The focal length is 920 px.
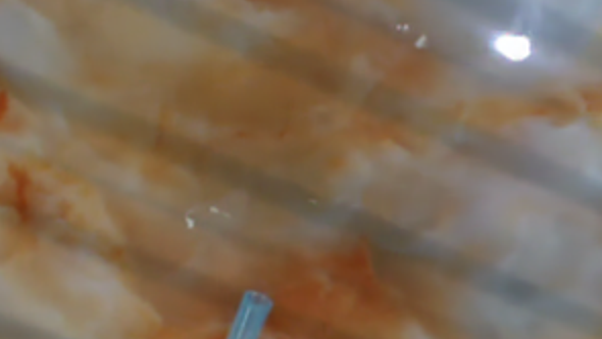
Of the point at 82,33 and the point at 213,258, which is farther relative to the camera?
the point at 213,258

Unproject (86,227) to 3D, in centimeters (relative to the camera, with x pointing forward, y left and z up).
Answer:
(28.9, 6.7, -1.8)

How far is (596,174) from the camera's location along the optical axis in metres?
0.291

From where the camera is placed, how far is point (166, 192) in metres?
0.286

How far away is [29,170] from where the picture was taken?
281 mm

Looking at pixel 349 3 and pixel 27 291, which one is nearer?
pixel 349 3

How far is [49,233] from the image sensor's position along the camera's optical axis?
289 millimetres

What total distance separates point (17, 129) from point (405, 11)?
0.121 metres

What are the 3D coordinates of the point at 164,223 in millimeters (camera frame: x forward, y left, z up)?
(290, 43, -17)

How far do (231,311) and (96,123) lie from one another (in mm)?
76

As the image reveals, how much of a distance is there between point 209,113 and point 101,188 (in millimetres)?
42

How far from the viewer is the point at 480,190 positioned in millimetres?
291

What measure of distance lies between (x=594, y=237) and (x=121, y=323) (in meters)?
0.156

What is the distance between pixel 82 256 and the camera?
0.961 feet

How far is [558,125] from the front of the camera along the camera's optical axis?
0.284 meters

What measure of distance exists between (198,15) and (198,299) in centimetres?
9.4

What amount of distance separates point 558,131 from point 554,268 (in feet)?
0.155

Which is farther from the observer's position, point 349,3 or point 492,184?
point 492,184

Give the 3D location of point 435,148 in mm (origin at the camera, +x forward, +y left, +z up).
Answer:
(285, -42, 7)

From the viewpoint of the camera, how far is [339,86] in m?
0.276

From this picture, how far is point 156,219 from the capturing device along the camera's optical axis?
0.289 metres
